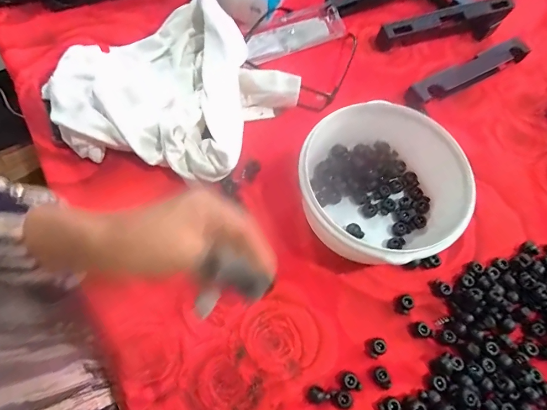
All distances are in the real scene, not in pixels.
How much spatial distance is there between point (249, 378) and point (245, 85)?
316 millimetres

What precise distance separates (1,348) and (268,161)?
29.2cm

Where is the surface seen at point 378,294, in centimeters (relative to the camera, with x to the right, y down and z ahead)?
(10.7, 9.2, 36.0)

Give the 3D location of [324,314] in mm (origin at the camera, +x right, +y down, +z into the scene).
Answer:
(51, 110, 353)

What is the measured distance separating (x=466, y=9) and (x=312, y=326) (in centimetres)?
46.4

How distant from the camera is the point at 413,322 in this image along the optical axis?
0.349 m

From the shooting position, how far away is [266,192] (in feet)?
1.305

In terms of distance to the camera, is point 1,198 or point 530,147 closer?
point 1,198

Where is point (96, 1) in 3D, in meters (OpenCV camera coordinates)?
(-0.247, -0.283, 0.491)

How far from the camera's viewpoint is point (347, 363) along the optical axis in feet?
1.093

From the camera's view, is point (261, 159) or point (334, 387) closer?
point (334, 387)

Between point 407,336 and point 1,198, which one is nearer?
point 1,198

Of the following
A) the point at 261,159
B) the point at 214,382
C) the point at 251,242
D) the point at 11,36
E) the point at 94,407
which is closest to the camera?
the point at 251,242

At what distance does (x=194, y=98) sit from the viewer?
38.6 centimetres

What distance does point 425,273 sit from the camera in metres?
0.369

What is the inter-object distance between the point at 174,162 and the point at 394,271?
0.847ft

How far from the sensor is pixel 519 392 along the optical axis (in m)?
0.315

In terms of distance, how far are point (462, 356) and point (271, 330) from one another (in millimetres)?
183

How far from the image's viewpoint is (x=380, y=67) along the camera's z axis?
47.7 cm

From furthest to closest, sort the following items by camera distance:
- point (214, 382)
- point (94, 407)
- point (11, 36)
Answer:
point (11, 36)
point (214, 382)
point (94, 407)

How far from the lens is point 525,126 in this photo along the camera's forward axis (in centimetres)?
45.3

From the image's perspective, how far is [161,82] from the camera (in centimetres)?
41.6

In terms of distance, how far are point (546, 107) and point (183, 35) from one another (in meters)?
0.480
